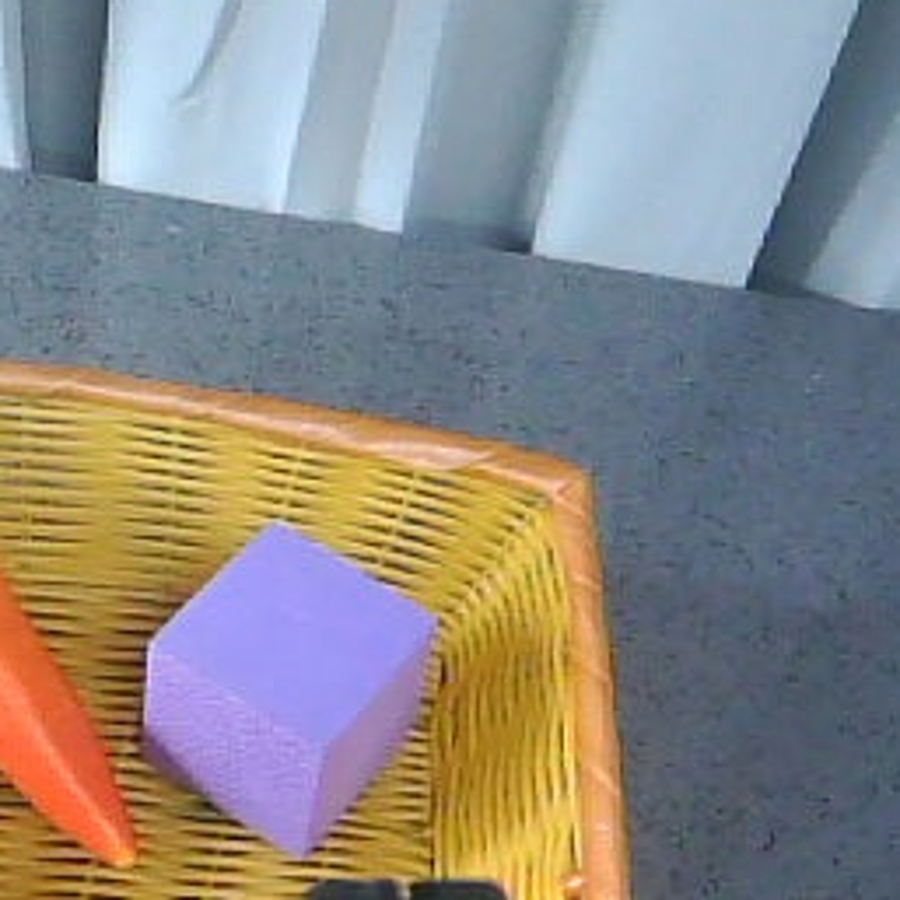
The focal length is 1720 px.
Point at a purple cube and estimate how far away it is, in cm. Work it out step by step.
Location: (285, 677)
Opposite edges: (207, 798), (358, 571)
Apparent span = √((358 - 207)² + (798 - 571)²) = 273 px
Actual span ≈ 8.0 cm
Distance = focal length × actual span / apparent span = 1720 × 8.0 / 273 = 50.4 cm
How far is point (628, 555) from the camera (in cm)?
63.0
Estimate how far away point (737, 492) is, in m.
0.663
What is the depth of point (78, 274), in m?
0.662
